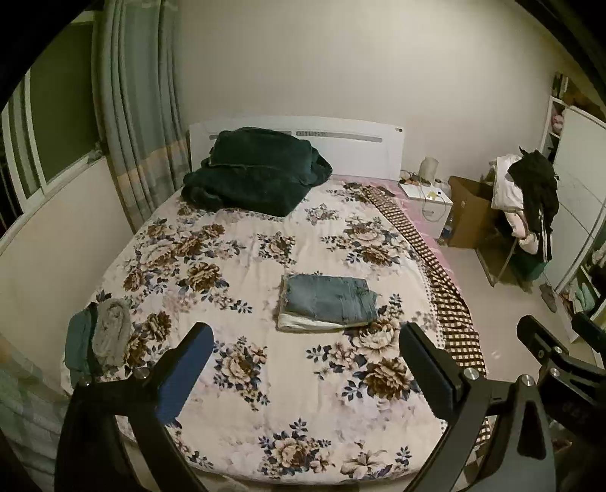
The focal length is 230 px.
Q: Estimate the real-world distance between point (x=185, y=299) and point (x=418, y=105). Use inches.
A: I get 87.9 in.
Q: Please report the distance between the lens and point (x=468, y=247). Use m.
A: Roughly 2.029 m.
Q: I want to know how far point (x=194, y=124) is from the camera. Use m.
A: It's 1.723 m away.
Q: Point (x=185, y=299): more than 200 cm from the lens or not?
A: no
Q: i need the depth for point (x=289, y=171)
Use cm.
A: It's 150.9 cm away.
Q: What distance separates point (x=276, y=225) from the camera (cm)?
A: That's 130.1 cm.
